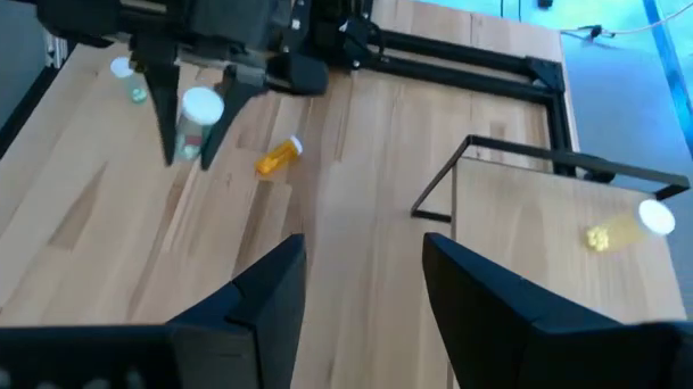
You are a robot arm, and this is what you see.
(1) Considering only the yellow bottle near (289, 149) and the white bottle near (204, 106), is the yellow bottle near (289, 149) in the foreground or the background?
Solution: the background
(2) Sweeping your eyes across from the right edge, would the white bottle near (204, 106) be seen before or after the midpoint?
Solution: after
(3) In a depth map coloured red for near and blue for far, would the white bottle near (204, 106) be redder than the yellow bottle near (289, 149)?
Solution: yes
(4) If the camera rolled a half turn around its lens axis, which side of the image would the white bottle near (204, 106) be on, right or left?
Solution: right
